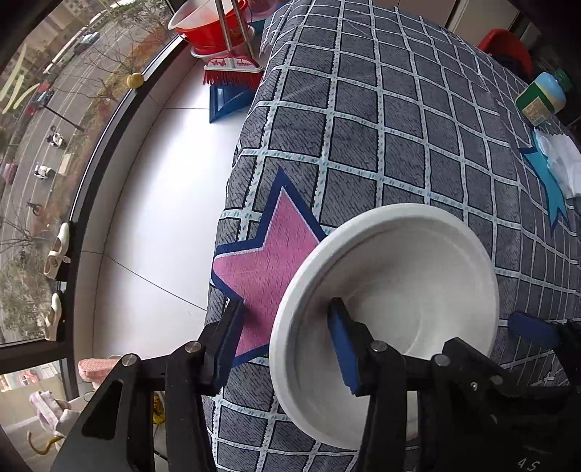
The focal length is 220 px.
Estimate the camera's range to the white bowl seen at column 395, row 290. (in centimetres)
12.1
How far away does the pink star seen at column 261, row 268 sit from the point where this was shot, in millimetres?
132
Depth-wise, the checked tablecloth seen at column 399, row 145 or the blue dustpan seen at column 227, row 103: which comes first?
checked tablecloth
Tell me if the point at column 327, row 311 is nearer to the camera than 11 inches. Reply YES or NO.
YES
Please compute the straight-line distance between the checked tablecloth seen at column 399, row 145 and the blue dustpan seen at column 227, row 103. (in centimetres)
82.7
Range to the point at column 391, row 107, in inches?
5.8
